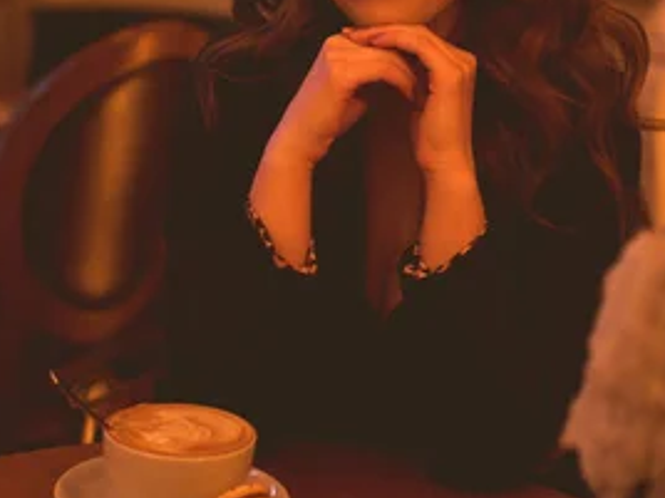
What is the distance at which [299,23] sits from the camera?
1.51 meters

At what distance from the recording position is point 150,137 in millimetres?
2175

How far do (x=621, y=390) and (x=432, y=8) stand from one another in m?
0.71

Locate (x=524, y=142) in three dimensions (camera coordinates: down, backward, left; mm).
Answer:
(-95, -1433, -171)

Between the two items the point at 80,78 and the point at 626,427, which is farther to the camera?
the point at 80,78

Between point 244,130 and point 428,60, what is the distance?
23 cm

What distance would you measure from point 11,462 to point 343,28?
1.74ft

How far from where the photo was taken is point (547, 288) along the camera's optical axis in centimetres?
138

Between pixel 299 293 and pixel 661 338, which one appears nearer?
pixel 661 338

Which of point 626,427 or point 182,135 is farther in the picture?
point 182,135

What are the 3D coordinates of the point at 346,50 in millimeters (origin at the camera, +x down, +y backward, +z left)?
(-167, -1352, -12)

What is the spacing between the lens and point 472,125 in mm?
1458

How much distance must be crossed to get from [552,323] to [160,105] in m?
0.94

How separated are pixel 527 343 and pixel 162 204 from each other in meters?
1.03

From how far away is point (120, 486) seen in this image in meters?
1.08

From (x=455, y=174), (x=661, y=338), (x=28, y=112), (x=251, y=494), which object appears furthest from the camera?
(x=28, y=112)

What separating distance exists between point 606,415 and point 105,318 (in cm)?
157

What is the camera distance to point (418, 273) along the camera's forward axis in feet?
4.45

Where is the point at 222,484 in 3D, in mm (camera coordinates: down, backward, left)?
(155, -1074, 73)

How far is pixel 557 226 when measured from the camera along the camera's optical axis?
1405 mm

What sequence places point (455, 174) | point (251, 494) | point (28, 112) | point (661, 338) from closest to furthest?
point (661, 338)
point (251, 494)
point (455, 174)
point (28, 112)

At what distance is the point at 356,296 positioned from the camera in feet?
4.79

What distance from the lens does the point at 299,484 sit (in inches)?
47.6
